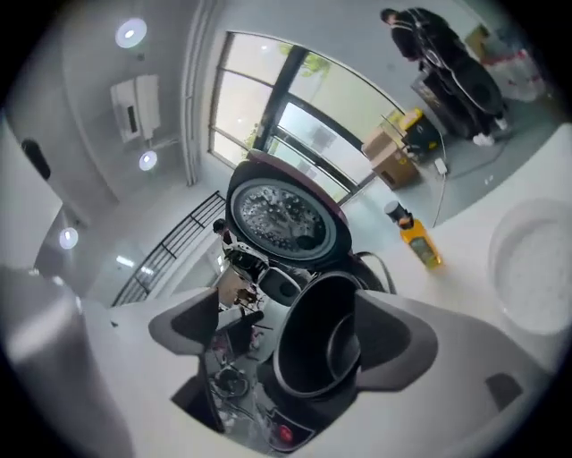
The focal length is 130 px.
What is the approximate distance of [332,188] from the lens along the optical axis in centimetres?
306.7

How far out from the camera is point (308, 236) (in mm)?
275

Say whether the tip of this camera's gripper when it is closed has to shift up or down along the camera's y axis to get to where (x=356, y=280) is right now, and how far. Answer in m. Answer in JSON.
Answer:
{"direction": "down", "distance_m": 0.038}

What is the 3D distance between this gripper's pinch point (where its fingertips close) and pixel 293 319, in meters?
0.266

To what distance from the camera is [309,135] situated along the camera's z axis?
2.448 metres

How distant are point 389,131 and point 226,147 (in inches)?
161.24

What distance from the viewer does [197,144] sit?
343.4 cm

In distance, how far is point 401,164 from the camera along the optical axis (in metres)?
1.345

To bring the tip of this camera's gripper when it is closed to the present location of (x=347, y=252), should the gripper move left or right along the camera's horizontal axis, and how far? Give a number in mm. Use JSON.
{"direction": "right", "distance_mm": 124}

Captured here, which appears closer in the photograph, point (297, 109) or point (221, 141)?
point (297, 109)

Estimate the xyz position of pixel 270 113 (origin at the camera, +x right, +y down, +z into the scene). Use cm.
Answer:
(-34.6, -243.0, 237.3)

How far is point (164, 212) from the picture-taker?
359.9cm

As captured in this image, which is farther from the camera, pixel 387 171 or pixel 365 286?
pixel 387 171

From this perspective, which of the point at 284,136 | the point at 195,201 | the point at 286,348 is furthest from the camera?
the point at 195,201

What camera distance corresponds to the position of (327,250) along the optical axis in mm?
271

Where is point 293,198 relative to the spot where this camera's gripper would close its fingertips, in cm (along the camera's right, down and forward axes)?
(1.8, -9.9, 10.4)

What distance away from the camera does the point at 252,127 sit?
2797 mm

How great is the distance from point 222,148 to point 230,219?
4548 millimetres

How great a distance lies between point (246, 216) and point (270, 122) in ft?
10.499

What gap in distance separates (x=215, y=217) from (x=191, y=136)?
2.727m

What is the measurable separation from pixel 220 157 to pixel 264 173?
4.817 meters

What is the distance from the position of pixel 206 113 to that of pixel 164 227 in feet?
11.989

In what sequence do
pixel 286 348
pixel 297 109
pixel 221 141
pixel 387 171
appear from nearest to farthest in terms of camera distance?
pixel 286 348, pixel 387 171, pixel 297 109, pixel 221 141

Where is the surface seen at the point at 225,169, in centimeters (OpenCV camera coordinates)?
(-193.1, -181.8, 388.4)

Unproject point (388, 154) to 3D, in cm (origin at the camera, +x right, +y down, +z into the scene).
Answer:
(133.8, -95.4, 140.0)

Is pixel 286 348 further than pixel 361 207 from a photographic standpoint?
No

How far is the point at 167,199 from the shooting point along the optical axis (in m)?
3.778
